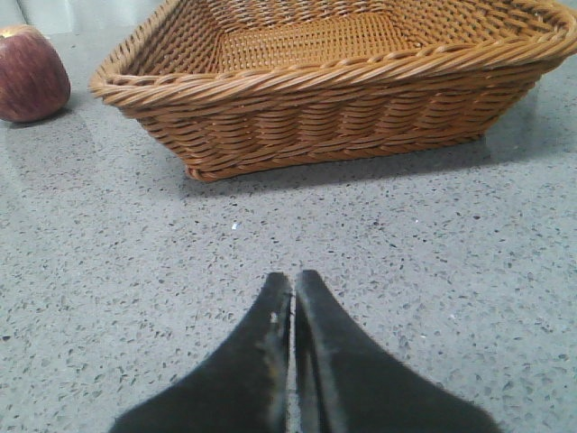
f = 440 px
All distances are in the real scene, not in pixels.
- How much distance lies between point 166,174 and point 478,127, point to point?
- about 18.1 cm
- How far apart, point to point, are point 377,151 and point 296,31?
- about 25.2 cm
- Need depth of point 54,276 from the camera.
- about 20.5 cm
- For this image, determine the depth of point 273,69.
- about 19.6 cm
